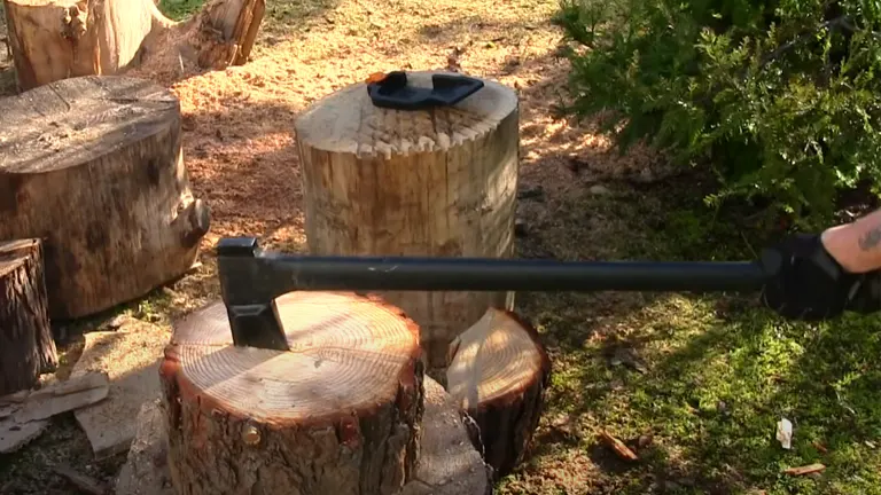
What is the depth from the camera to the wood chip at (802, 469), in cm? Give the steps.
Opposite edges: (785, 473), (825, 466)
Actual span across the line of sight ≈ 12.7 cm
Apparent span = sqrt((825 - 785)^2 + (473 - 466)^2) = 41 px
Focal length ≈ 1050 px
Depth = focal length * actual span / apparent span = 1050 * 12.7 / 41 = 325.2 cm
